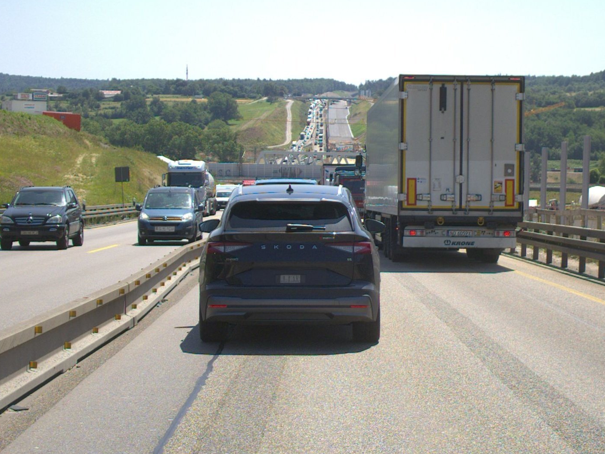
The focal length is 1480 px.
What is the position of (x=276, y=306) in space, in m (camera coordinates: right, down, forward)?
(-0.24, 0.73, 13.67)

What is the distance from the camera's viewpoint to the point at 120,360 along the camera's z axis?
43.9 feet

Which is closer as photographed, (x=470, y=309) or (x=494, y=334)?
(x=494, y=334)

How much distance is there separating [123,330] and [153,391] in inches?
153

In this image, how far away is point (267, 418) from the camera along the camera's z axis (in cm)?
1011

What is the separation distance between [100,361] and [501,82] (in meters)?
18.1

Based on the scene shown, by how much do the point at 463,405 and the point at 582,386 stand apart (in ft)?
5.07

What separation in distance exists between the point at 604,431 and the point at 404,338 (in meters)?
5.88

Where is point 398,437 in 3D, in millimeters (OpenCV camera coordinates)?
(604, 1317, 9306)

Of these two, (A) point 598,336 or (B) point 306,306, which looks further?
(A) point 598,336

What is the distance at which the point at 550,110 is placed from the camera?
3011 cm

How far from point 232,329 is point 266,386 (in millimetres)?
2692

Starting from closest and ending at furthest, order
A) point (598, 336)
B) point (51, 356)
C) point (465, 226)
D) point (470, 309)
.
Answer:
point (51, 356), point (598, 336), point (470, 309), point (465, 226)

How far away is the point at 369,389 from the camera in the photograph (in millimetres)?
11547

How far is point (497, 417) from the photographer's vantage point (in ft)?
33.4

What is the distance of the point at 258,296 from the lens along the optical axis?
13720 mm

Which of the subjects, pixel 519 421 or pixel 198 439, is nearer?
pixel 198 439

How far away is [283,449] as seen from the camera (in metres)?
8.89

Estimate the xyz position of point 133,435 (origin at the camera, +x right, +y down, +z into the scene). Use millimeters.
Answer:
(-1063, 1303, 9330)

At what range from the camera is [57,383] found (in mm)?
11770

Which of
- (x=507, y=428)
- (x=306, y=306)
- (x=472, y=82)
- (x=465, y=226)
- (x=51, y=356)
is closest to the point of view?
(x=507, y=428)

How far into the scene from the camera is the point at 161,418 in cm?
996

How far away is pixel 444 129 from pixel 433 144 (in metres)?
0.35
